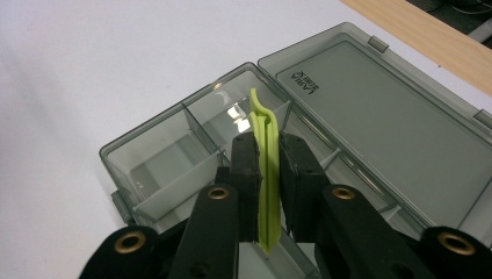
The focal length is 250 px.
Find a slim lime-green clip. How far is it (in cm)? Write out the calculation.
Pixel: (261, 117)
Opposite edges: (262, 105), (273, 244)
Apparent size = sqrt((273 - 262)^2 + (244 - 105)^2) = 139 px
Actual size: about 4.8 cm
Depth = focal length * actual size / apparent size = 250 * 4.8 / 139 = 8.6 cm
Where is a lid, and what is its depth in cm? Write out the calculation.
Pixel: (409, 134)
Opposite edges: (286, 48), (483, 191)
Apparent size = sqrt((483 - 286)^2 + (191 - 48)^2) = 243 px
Actual size: about 19.2 cm
Depth = focal length * actual size / apparent size = 250 * 19.2 / 243 = 19.8 cm
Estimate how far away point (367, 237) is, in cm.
5.5
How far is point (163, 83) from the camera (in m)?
0.24
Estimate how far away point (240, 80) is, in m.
0.21
